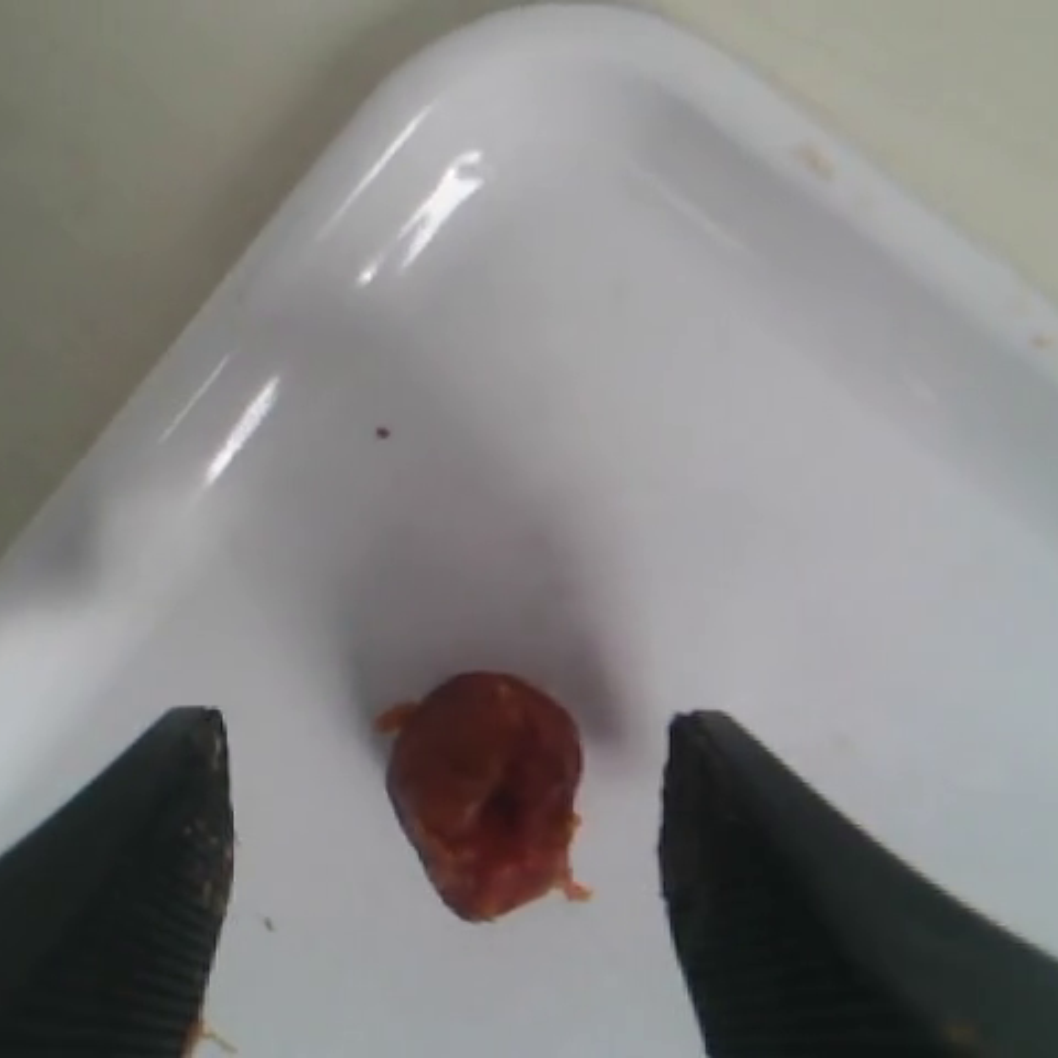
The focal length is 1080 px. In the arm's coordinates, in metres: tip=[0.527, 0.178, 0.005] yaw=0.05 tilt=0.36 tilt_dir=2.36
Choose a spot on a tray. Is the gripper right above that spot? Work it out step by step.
Tray: at (594, 386)
Going straight down, the gripper lands at: (451, 757)
Offset right in the image ≈ 0.012 m
Offset up in the image ≈ 0.043 m
Image right, in the arm's axes = (cos(yaw), sin(yaw)) = (cos(0.05), sin(0.05)) = (0.999, 0.050)
Image up, in the arm's axes = (-sin(yaw), cos(yaw)) = (-0.050, 0.999)
Move = offset right * image right + offset up * image up = 0.012 * (0.999, 0.050) + 0.043 * (-0.050, 0.999) = (0.010, 0.044) m
New position = tip + move = (0.527, 0.178) + (0.010, 0.044) = (0.537, 0.222) m
Length of the move = sqrt(0.010^2 + 0.044^2) = 0.045 m
Lined up (within 0.02 m)? 0.045 >= 0.02, so no
